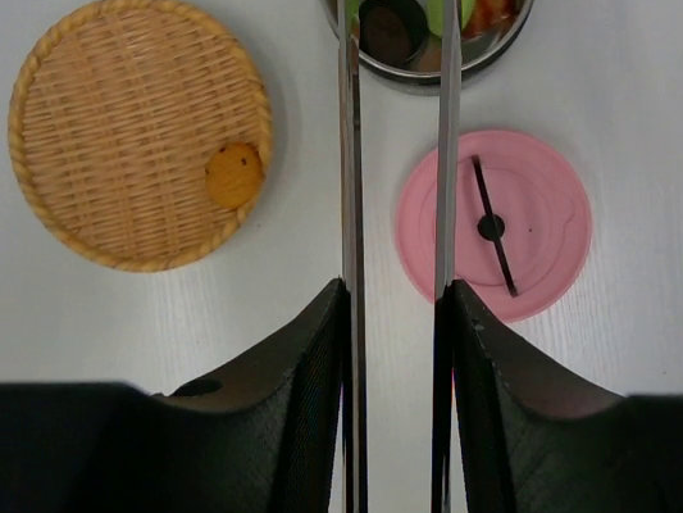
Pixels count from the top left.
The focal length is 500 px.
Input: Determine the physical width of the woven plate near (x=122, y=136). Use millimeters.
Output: about 177 millimeters
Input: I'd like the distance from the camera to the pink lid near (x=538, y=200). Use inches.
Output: about 12.4 inches
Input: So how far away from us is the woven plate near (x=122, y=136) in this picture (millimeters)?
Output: about 335 millimeters
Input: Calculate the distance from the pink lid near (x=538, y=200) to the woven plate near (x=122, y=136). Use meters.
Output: about 0.278 meters
